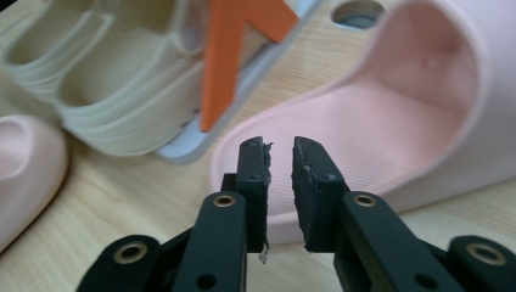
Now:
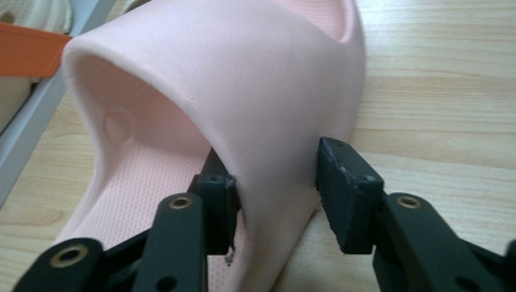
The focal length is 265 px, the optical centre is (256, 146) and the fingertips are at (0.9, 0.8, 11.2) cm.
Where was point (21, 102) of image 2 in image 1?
[253, 54]
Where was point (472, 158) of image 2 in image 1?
out of view
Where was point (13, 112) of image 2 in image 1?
[247, 59]
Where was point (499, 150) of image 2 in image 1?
out of view
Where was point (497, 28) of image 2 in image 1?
out of view
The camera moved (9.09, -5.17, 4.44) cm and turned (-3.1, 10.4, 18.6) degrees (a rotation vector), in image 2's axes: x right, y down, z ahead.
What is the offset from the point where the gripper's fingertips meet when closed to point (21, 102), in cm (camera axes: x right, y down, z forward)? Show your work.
In image 1: (253, 54)
Lens distortion: small
Without the rotation = (253, 54) rotated by (3.1, -10.4, -18.6) degrees = (171, 49)
Parallax in x = 171 - 21 = 150 px
Pixels from centre = 171 - 256 = -85 px
Depth = (focal length · move right - pixels from centre · move ahead) / parallax = (265 · 9.09 - (-85) · 4.44) / 150 = (2408.85 - (-377.4)) / 150 = 2786.25 / 150 = 18.6 cm
Right of the camera ≈ -16.7 cm
Down from the camera ≈ -3.1 cm
From the fingertips = (right, down, depth) - fingertips = (-16.7, -3.1, 18.6) - (0.9, 0.8, 11.2) = (-17.6, -3.9, 7.4) cm
Would the fingertips close on that exact spot? no
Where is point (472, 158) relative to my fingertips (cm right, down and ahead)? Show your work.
In image 1: out of view, so can't triangulate
Estimated depth ≈ 12.2 cm
Right of the camera ≈ 10.1 cm
Down from the camera ≈ 0.6 cm
From the fingertips = (right, down, depth) - fingertips = (10.1, 0.6, 12.2) - (0.9, 0.8, 11.2) = (9.2, -0.2, 1.0) cm
Would the fingertips close on that exact spot? no
